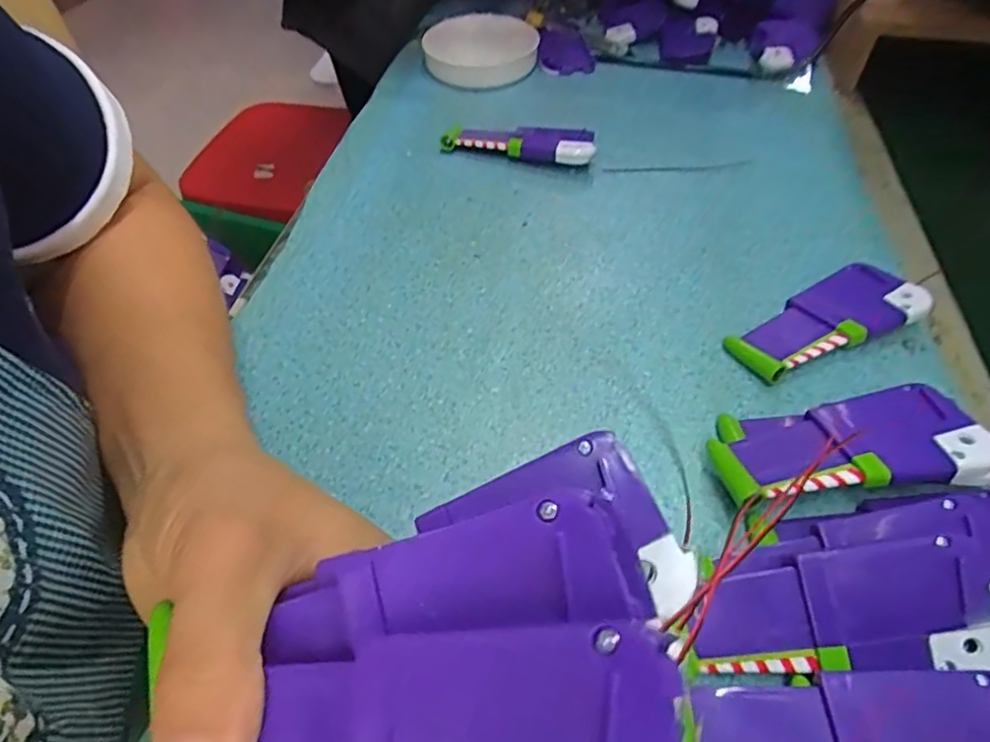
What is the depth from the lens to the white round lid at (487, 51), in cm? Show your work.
Edge pixels: (422, 51), (538, 51)
Physical size across the view ≈ 11.1 cm
Size in the image = 538 − 422 = 116 px
Focal length ≈ 610 px
Distance from the camera = focal length × physical size / size in the image = 610 × 11.1 / 116 = 58.4 cm
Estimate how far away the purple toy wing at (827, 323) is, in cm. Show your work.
Edge pixels: (738, 362), (919, 285)
Physical size across the view ≈ 11.4 cm
Size in the image = √((919 − 738)² + (362 − 285)²) = 197 px
Distance from the camera = focal length × physical size / size in the image = 610 × 11.4 / 197 = 35.3 cm
